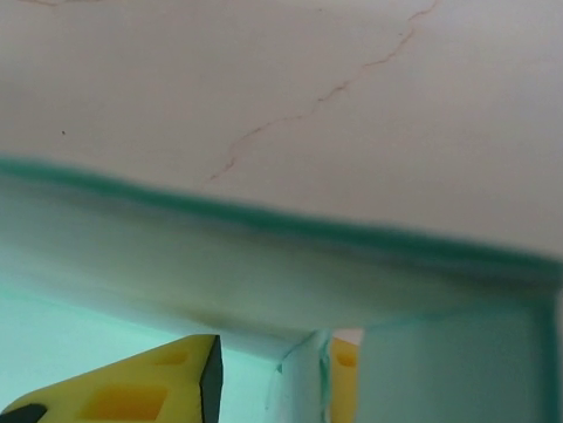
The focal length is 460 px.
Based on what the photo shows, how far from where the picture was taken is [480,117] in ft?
0.709

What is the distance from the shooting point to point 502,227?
0.205 meters

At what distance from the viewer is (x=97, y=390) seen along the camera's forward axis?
6.9cm

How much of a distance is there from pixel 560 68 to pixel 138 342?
0.223 meters

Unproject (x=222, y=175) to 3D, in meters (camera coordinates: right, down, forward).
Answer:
(-0.026, -0.016, 0.206)

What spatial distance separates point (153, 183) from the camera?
0.204m

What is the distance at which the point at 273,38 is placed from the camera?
22.2 centimetres

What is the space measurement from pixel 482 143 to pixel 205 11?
5.80 inches

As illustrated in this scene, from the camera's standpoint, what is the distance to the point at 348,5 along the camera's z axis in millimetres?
227

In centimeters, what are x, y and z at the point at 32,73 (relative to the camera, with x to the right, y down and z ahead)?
(-12.1, -6.7, 21.4)

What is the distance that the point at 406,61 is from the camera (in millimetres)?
221

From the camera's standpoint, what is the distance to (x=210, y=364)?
0.085 metres

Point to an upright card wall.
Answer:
[307,406]

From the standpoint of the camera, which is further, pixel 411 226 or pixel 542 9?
pixel 542 9

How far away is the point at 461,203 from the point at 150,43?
0.538ft

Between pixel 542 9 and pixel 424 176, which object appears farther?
pixel 542 9

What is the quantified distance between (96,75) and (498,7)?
200mm
